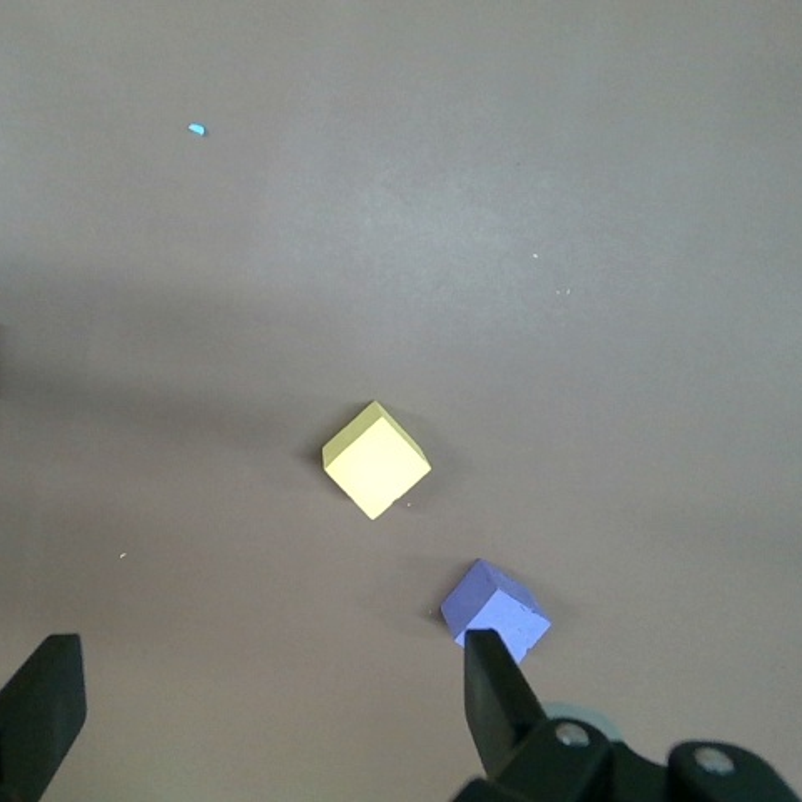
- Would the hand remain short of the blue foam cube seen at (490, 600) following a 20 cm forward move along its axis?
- yes
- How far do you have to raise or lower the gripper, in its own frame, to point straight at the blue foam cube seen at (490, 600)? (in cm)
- 14.4 cm down
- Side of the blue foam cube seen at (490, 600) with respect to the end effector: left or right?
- right
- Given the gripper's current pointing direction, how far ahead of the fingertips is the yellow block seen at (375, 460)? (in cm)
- 33.7 cm
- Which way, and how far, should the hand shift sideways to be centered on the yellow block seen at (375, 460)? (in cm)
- 5.8 cm right
